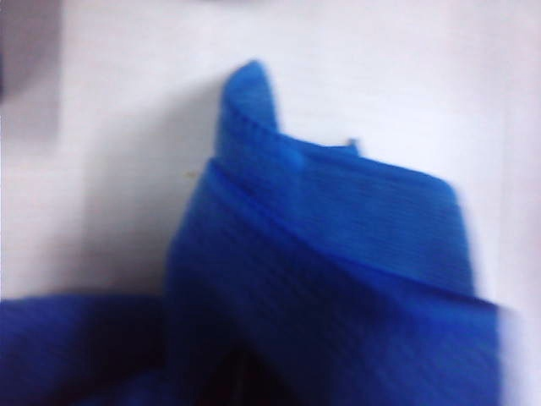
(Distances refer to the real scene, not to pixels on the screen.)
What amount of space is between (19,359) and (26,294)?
16 millimetres

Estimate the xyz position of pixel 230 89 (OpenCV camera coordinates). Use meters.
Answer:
(-0.016, -0.040, 0.133)

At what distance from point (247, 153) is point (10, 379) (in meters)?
0.086

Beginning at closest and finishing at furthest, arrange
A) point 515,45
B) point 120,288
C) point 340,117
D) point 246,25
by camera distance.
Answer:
point 120,288
point 246,25
point 340,117
point 515,45

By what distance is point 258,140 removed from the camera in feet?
0.424

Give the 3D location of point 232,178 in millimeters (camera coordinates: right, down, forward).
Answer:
(-14, -8, 120)

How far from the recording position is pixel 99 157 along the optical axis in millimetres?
109

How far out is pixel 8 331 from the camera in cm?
9.1

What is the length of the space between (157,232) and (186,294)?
0.022m

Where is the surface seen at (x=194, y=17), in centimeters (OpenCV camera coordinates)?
(-2.7, -6.0, 12.5)

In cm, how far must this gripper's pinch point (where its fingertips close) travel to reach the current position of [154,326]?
3.5

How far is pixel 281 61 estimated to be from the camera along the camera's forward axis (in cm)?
14.7

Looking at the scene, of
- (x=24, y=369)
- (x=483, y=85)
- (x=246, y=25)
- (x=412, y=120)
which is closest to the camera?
(x=24, y=369)

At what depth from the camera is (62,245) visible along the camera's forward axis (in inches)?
4.12

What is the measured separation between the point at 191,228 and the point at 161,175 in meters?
0.019

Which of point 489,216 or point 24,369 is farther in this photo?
point 489,216

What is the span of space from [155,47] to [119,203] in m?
0.048

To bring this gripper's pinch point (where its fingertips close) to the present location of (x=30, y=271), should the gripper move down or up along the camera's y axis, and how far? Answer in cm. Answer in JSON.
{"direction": "up", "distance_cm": 2.0}

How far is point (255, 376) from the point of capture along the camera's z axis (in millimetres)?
84

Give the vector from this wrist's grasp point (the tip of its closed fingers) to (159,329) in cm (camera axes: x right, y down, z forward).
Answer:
(-2.7, 0.0, 2.2)

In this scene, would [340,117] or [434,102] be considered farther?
[434,102]

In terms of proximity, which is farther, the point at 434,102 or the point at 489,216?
the point at 489,216

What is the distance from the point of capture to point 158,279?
0.121 metres

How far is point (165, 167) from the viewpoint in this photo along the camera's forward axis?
0.121m

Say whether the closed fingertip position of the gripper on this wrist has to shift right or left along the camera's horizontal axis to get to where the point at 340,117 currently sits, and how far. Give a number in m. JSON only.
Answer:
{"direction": "right", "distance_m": 0.036}

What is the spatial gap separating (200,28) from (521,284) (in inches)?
11.57

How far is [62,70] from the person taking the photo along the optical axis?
103mm
